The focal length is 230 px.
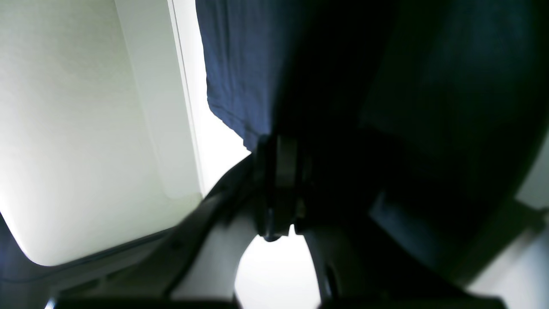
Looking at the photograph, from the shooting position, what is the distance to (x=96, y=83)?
1.648ft

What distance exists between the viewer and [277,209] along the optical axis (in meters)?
0.098

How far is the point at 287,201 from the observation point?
9.7cm

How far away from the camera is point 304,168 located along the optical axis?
97mm

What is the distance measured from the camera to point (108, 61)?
1.625ft

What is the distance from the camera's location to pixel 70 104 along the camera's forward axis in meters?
0.497

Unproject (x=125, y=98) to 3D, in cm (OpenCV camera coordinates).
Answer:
(-35.6, -13.4, 53.6)

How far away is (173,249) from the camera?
5.9 centimetres

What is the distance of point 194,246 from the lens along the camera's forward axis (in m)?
0.059

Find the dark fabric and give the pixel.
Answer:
(240, 64)

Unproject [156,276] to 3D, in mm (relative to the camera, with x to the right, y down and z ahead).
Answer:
(-27, 26, 51)
